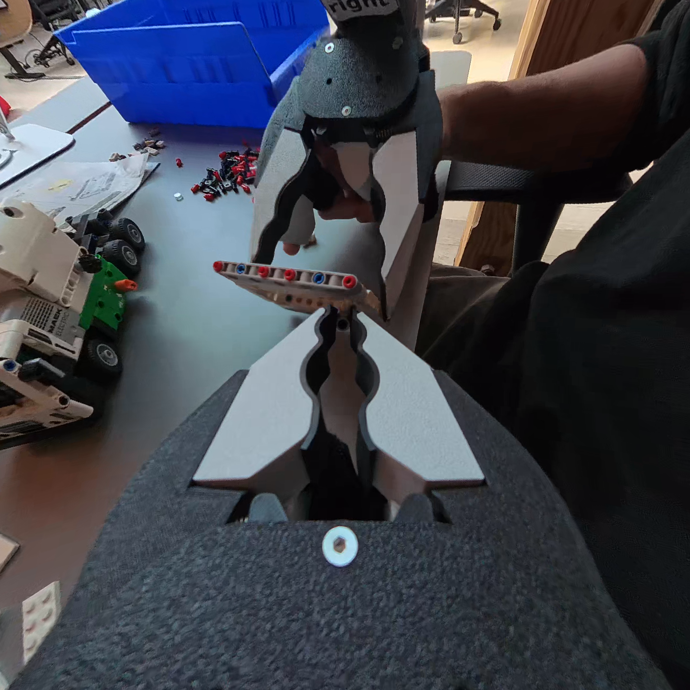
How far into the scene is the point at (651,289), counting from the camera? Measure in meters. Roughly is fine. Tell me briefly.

In camera coordinates, the point at (651,289) has a depth of 0.16 meters.

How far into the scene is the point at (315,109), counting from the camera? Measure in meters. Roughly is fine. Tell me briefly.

In camera coordinates, the point at (315,109) has a depth of 0.17 meters.

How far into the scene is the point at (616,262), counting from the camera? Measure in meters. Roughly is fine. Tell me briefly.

In camera coordinates, the point at (616,262) has a depth of 0.19 meters.

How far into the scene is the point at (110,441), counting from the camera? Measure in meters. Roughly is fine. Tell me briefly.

In camera coordinates, the point at (110,441) has a depth of 0.20 meters.

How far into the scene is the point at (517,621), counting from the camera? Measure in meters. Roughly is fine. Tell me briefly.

In camera coordinates, the point at (517,621) has a depth of 0.04 meters.

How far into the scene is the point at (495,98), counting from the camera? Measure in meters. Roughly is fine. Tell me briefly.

In camera coordinates, the point at (495,98) has a depth of 0.24 meters.

